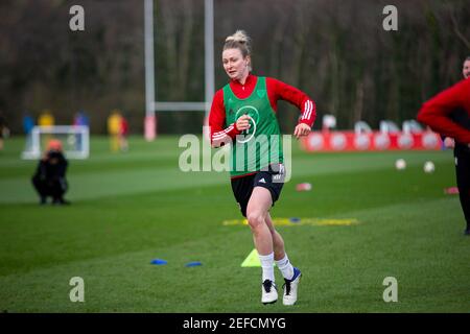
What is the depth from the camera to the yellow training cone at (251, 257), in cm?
1923.4
